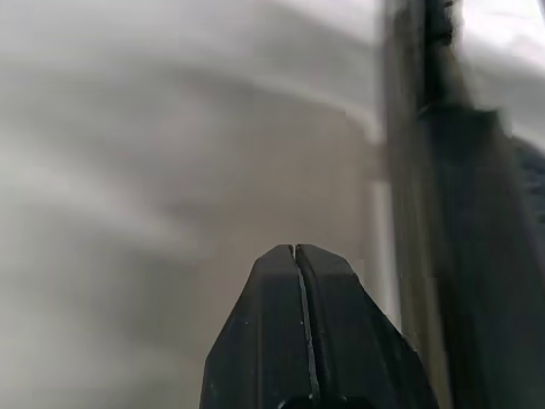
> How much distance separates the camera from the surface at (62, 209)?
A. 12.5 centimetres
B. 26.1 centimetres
A
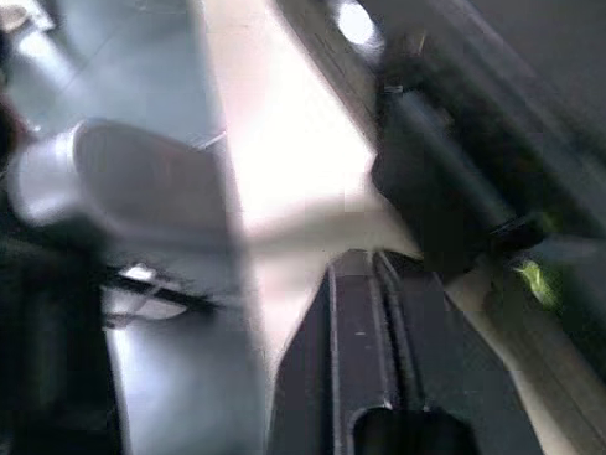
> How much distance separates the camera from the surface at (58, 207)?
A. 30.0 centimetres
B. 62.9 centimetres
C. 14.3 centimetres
A
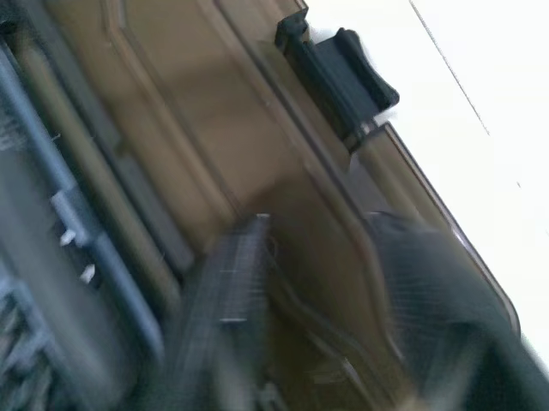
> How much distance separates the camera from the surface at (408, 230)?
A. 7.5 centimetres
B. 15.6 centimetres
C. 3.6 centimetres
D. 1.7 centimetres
A
